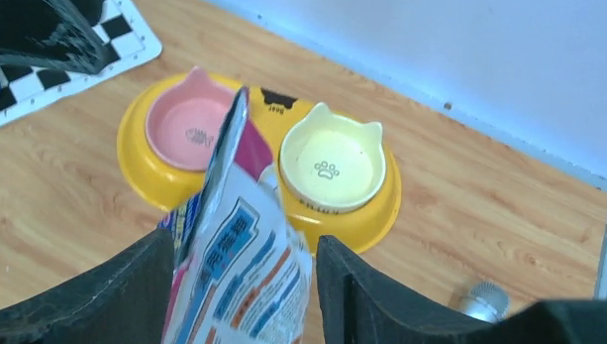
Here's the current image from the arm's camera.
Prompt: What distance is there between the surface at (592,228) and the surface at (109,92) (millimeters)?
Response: 681

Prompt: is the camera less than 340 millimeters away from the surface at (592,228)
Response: no

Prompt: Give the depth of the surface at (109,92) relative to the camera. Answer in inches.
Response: 22.0

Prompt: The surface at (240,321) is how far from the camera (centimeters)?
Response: 29.1

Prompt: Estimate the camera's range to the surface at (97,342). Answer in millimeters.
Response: 77

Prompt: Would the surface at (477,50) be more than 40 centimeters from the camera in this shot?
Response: yes

